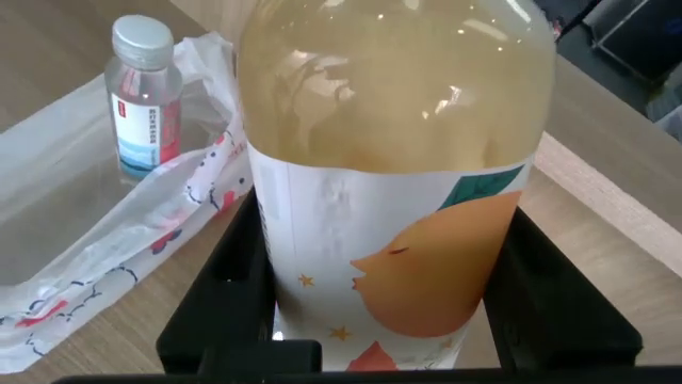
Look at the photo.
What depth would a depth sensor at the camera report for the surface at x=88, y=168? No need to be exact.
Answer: 14 in.
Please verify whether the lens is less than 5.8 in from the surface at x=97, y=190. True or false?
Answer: False.
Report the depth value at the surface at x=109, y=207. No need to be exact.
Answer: 14 in.
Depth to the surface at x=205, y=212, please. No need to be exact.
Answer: 14 in.
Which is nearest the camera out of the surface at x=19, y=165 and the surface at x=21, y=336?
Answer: The surface at x=21, y=336.
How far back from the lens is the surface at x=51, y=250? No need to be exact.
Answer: 13 in.
